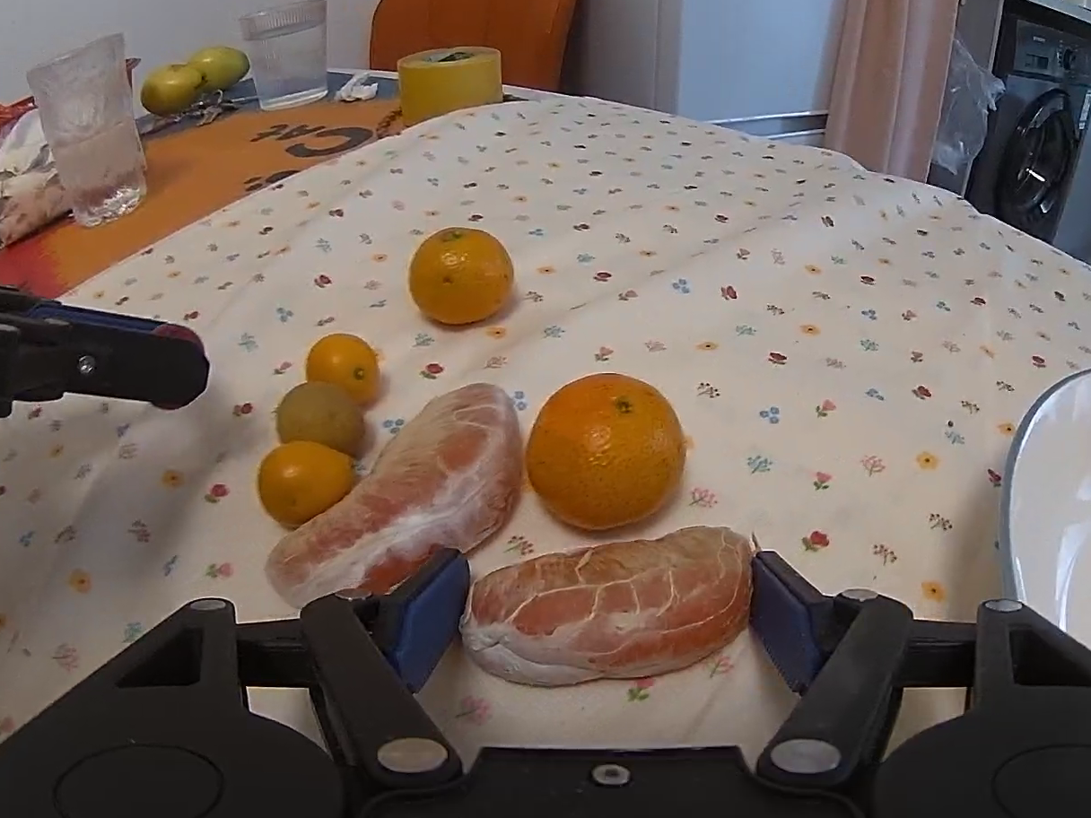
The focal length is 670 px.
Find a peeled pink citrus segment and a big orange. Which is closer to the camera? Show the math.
Peeled pink citrus segment: pixel (628, 605), depth ~ 12.7 cm
Big orange: pixel (608, 444), depth ~ 16.7 cm
Depths: 12.7 < 16.7
Closer: peeled pink citrus segment
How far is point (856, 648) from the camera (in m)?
0.08
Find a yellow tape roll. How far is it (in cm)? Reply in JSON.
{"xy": [464, 75], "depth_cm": 44.0}
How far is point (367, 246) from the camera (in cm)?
30.1
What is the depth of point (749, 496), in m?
0.19
